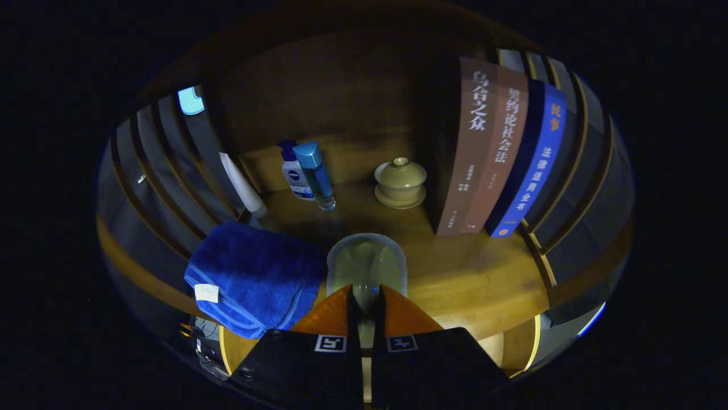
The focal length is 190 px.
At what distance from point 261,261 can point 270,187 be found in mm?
261

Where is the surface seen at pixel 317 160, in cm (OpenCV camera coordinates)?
(-7.1, -8.3, 24.4)

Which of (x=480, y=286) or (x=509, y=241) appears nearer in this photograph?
(x=480, y=286)

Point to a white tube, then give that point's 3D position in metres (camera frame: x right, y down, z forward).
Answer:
[243, 185], at (-0.222, -0.055, 0.274)

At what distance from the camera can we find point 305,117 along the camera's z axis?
26.9 centimetres

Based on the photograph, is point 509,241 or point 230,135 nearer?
point 509,241

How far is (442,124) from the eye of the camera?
0.590ft

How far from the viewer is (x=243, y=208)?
338 millimetres

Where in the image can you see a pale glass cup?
(366, 265)

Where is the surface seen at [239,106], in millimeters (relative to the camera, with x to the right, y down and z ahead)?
(-244, -230, 227)

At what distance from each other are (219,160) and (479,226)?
46.1 cm

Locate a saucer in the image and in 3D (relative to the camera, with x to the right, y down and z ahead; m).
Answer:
[400, 204], at (0.053, -0.016, 0.297)

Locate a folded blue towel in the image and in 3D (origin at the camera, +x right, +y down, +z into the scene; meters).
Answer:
(253, 277), at (-0.133, 0.085, 0.174)

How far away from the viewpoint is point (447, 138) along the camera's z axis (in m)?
0.17

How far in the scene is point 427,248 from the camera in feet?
0.82

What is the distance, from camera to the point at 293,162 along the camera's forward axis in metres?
0.28

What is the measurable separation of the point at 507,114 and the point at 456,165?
85 mm

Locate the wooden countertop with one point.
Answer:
(471, 274)

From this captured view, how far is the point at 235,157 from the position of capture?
12.42 inches

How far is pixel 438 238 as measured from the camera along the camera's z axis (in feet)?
0.85

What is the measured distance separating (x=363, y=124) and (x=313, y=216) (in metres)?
0.20

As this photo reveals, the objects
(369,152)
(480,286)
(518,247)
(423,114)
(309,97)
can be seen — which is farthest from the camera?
(369,152)
